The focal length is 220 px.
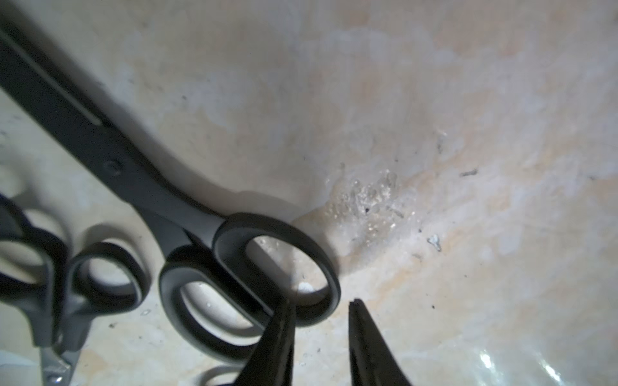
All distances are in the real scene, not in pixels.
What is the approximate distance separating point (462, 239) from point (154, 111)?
14.1 centimetres

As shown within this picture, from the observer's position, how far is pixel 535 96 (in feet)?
0.28

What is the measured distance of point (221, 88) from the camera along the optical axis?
71 millimetres

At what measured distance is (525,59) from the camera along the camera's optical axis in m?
0.08

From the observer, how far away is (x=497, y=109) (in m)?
0.09

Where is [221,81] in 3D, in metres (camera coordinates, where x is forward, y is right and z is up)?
(0.071, -0.030, 0.033)

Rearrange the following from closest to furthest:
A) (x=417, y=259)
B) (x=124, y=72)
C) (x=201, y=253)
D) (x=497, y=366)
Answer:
(x=124, y=72)
(x=201, y=253)
(x=417, y=259)
(x=497, y=366)

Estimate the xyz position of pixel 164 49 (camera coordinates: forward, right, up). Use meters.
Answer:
(0.066, -0.045, 0.040)

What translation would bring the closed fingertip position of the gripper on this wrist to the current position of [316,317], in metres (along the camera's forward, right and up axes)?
(0.012, 0.001, -0.008)

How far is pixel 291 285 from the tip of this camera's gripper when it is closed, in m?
0.02

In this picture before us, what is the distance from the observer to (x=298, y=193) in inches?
3.48

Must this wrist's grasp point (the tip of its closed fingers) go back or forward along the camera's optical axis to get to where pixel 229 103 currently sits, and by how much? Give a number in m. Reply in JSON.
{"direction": "back", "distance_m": 0.022}

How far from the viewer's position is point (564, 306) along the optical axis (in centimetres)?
14.1

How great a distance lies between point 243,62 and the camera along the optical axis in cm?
6.9

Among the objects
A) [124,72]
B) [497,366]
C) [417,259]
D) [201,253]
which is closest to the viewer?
[124,72]

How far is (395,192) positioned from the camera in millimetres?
94

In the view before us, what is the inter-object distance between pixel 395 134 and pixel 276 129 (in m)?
0.05

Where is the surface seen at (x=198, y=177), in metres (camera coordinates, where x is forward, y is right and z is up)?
(0.081, -0.043, 0.004)

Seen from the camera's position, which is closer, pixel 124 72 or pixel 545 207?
pixel 124 72

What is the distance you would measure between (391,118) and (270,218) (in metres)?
0.06

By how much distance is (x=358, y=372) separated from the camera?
76mm

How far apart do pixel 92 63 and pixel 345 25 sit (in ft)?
0.26

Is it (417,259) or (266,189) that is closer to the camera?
(266,189)

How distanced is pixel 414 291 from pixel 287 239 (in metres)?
0.08

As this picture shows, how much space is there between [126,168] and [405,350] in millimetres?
171

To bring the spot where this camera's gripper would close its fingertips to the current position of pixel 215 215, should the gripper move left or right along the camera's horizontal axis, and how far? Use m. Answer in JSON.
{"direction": "left", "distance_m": 0.039}

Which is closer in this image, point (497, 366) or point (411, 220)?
point (411, 220)
